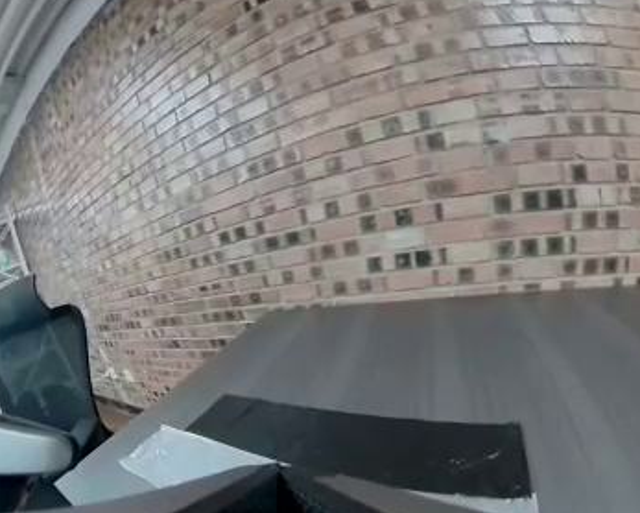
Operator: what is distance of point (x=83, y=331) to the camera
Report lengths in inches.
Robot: Approx. 26.2 in
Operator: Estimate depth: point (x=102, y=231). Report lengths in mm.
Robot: Approx. 1201 mm
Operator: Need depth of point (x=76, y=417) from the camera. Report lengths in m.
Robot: Approx. 0.586 m
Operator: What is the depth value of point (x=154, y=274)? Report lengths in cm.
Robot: Approx. 112.8 cm
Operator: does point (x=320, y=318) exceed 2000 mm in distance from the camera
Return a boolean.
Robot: False
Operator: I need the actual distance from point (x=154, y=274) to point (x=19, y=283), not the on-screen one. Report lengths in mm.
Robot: Approx. 571 mm
